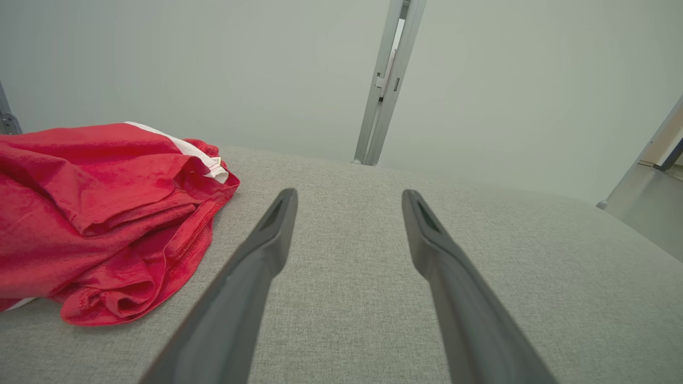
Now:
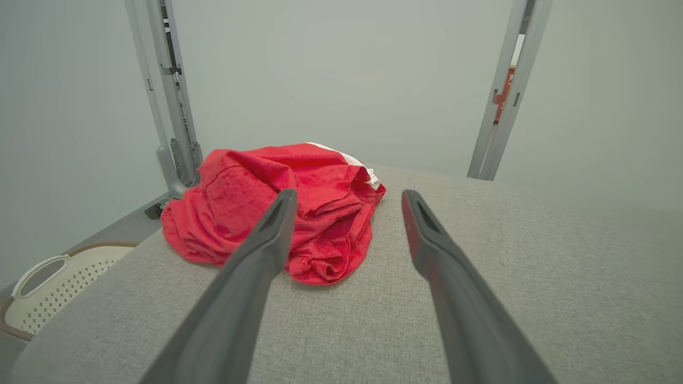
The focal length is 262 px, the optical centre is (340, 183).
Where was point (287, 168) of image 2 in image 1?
[63, 163]
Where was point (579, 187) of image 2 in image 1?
[448, 168]
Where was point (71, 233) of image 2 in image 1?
out of view
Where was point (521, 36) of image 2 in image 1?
[401, 21]
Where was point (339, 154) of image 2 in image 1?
[167, 139]
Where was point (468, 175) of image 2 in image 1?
[355, 157]
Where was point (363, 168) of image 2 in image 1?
[195, 159]
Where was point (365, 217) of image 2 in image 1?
[200, 220]
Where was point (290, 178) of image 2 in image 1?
[67, 178]
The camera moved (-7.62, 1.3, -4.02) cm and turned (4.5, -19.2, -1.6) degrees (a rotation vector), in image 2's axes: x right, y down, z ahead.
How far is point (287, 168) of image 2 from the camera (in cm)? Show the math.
Match in image 1: (63, 163)
Lens distortion: too large to triangulate
Depth by eye ≈ 28.5 cm
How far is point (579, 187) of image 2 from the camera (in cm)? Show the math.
Match in image 1: (448, 168)
Lens distortion: too large to triangulate
Depth by eye ≈ 72.7 cm
